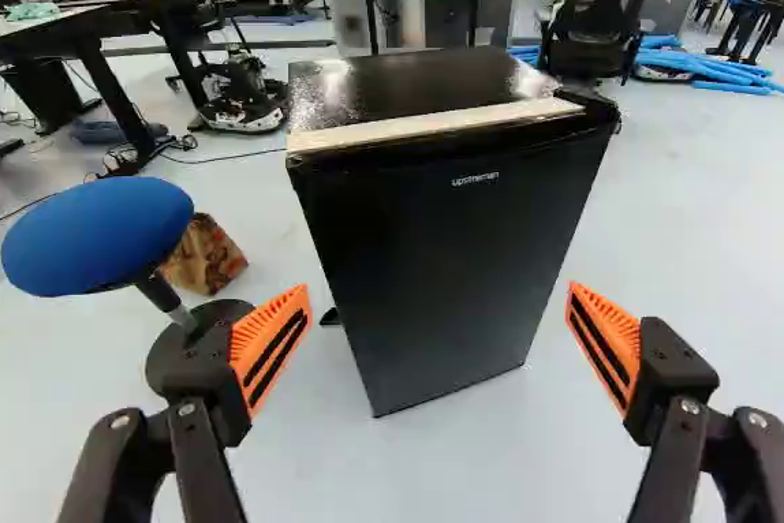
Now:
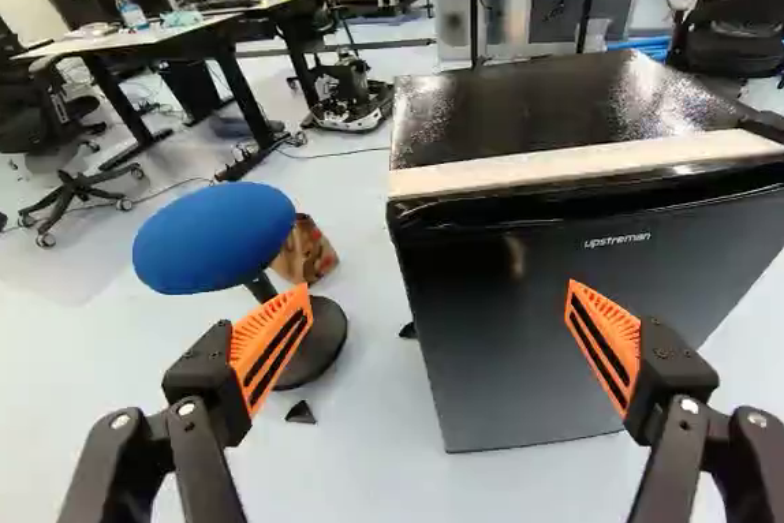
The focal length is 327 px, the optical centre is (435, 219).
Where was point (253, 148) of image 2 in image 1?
[130, 153]
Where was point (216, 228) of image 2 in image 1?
[104, 220]
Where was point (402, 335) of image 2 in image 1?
[323, 323]
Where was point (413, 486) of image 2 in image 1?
[346, 455]
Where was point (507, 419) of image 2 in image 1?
[424, 367]
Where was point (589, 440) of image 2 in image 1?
[498, 379]
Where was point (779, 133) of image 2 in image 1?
[579, 98]
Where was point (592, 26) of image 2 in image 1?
[478, 34]
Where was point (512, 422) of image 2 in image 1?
[430, 369]
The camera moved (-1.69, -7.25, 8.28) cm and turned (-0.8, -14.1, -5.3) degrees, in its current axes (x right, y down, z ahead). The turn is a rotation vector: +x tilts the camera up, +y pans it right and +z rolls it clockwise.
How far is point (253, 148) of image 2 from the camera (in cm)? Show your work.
Same point in image 1: (130, 153)
Lens distortion: small
Corrected for the turn = (130, 153) rotated by (0.8, 14.1, 5.3) degrees = (260, 139)
Shift in y = 139 - 148 = -9 px, too small to triangulate
Depth by eye ≈ 207.0 cm
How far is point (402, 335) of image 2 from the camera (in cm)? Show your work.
Same point in image 1: (323, 323)
Lens distortion: small
Corrected for the turn = (323, 323) rotated by (0.8, 14.1, 5.3) degrees = (399, 306)
Shift in y = 306 - 335 = -29 px
Pixels from centre = 306 - 219 = 87 px
Depth = (focal length · move down - pixels from centre · move ahead) / shift = (327 · (-7.25) - 87 · 8.28) / (-29) = (-2370.75 - 720.36) / (-29) = -3091.11 / (-29) = 106.6 cm
